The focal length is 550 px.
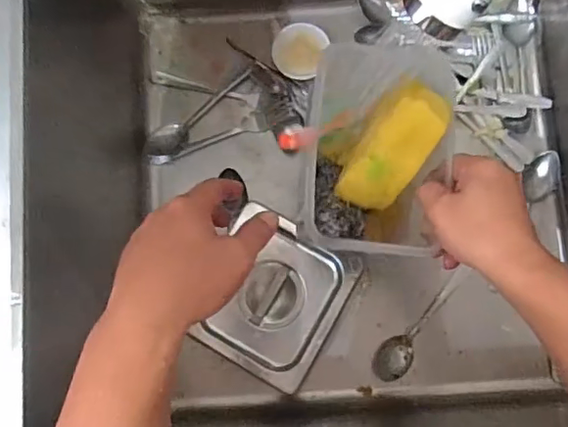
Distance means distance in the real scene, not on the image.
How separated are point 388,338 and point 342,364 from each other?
6.3 cm

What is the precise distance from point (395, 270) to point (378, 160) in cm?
23.5

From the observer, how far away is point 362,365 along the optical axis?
25.01 inches

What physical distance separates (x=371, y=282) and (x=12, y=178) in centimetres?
41.0

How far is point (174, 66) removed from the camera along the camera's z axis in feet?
2.304

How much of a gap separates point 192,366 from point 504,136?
18.27 inches

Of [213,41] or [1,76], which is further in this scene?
[213,41]

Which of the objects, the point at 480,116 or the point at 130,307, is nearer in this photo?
the point at 130,307

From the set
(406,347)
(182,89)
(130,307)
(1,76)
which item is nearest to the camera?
(130,307)

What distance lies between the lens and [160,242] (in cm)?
32.2

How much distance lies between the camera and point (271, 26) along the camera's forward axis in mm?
705

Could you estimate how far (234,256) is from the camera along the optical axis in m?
0.346

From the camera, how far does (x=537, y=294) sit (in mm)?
365

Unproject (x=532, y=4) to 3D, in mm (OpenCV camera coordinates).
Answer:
(305, -257, 672)

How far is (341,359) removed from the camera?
632 mm

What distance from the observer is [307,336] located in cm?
61.9

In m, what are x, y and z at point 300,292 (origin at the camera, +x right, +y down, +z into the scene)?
(0.019, 0.093, 0.647)

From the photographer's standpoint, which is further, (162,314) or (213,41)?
(213,41)

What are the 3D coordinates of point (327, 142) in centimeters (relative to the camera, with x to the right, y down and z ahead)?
(4.1, -6.7, 51.8)

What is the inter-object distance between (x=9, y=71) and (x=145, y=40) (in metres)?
0.336

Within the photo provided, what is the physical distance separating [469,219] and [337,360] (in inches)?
11.30

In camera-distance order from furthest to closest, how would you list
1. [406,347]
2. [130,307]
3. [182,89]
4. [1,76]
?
[182,89] > [406,347] > [1,76] > [130,307]

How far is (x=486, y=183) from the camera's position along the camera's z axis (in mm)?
416
